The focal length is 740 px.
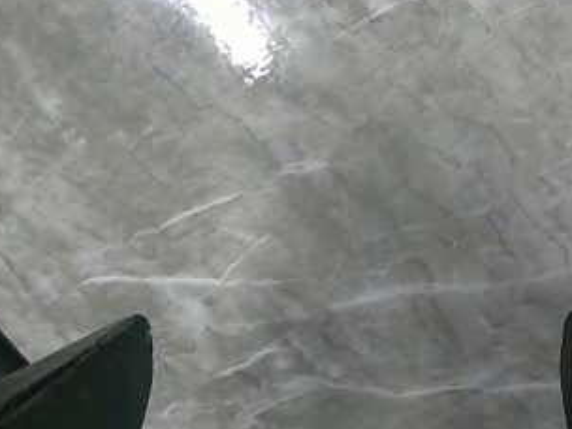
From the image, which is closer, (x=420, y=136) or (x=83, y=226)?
(x=420, y=136)

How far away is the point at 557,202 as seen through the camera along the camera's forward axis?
6.70 inches

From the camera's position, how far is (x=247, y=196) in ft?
0.610

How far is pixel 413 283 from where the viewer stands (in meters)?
0.183

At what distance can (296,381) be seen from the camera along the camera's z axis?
19.7cm

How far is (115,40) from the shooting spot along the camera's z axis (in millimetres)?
182

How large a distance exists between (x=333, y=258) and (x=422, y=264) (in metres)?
0.022

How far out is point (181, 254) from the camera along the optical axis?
0.636ft

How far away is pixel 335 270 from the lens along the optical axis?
0.611 ft

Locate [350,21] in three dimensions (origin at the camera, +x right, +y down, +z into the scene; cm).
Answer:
(1.5, -4.4, 16.9)

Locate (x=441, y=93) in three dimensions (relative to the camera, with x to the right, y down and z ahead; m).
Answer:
(0.036, -0.028, 0.169)

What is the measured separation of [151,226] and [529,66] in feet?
0.330

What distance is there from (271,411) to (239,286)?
1.44 inches

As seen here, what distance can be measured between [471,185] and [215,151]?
0.062 m

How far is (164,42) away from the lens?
0.180 metres

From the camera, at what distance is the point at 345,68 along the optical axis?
17.2cm

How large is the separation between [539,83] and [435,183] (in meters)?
0.033

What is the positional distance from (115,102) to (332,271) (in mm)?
67

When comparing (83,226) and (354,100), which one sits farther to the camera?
(83,226)

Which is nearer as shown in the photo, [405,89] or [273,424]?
[405,89]

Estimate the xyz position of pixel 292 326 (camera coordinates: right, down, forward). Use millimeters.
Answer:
(2, 29, 193)
